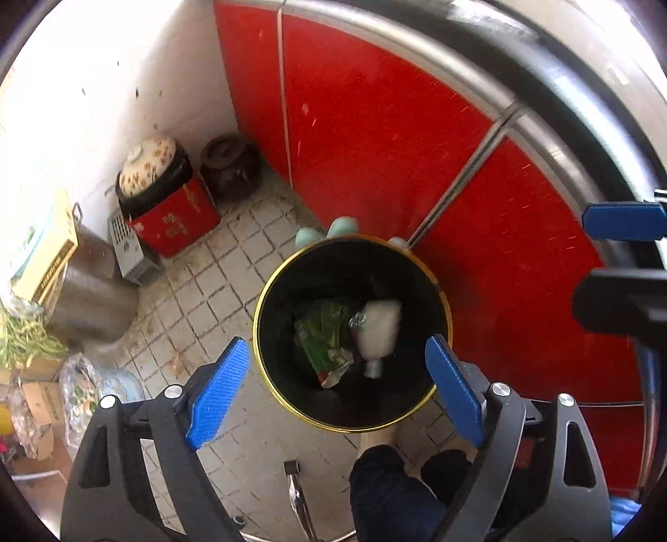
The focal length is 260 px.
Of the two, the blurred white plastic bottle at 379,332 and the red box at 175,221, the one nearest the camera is the blurred white plastic bottle.
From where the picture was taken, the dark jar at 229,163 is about 723 millimetres away.
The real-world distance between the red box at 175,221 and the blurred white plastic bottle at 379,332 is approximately 687 millimetres.
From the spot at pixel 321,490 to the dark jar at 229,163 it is 1103 millimetres.
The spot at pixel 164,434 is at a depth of 49 millimetres.
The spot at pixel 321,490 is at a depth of 605 millimetres.
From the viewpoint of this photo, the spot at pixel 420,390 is 298 millimetres away.
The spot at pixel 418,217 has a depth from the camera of 367 millimetres.
